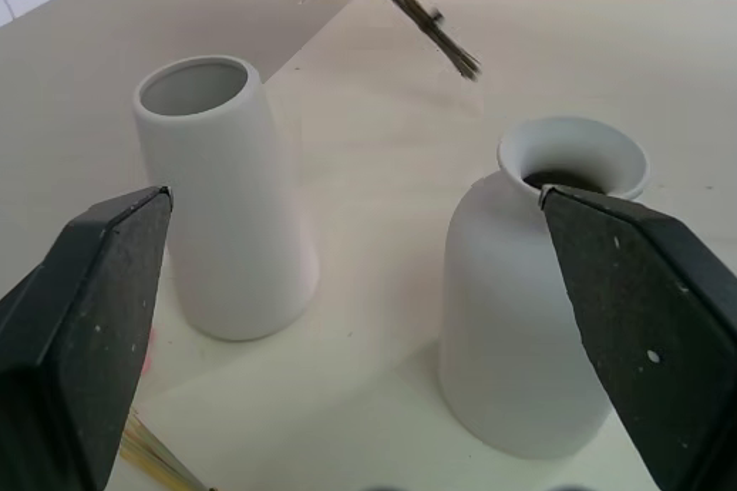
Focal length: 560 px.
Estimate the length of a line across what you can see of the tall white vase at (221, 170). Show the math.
Real size: about 14.6 cm
Edges: (194, 58), (261, 336)
Size in pixels = sqrt((261 - 194)^2 + (336 - 58)^2) = 286 px
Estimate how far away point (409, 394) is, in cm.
26.3
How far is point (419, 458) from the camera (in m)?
0.24
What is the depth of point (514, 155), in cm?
18.8
